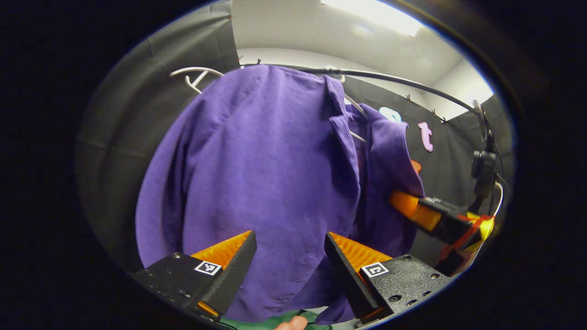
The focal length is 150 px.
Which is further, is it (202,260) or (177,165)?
(177,165)

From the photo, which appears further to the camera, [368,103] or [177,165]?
[368,103]

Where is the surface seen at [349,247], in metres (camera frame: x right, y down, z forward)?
(0.048, 0.077, 0.100)

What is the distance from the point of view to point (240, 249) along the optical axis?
95 millimetres

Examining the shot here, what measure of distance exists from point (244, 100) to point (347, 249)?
0.21 m

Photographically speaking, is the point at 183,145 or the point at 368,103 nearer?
the point at 183,145

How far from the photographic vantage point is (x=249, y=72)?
0.17 m

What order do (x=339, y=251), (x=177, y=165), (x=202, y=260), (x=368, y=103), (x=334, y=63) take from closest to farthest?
(x=202, y=260)
(x=339, y=251)
(x=177, y=165)
(x=368, y=103)
(x=334, y=63)

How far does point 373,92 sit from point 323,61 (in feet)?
4.44

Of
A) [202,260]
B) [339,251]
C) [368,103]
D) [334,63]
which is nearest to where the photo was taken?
[202,260]

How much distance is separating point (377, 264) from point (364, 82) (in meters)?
1.16

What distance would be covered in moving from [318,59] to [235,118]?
7.242ft

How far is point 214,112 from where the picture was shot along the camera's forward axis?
14.9cm

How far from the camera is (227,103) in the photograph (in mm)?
158

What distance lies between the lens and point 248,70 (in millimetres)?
174

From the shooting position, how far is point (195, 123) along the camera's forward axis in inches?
5.69

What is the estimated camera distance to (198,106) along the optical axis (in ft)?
0.47

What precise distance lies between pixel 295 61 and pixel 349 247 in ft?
7.09

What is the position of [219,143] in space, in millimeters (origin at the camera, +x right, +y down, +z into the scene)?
(-83, -30, 148)

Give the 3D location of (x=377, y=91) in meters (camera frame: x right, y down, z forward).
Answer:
(0.614, -0.622, 0.800)

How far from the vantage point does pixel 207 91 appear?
0.490 ft

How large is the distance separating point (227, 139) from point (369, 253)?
0.609 ft

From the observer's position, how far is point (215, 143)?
14.7 cm
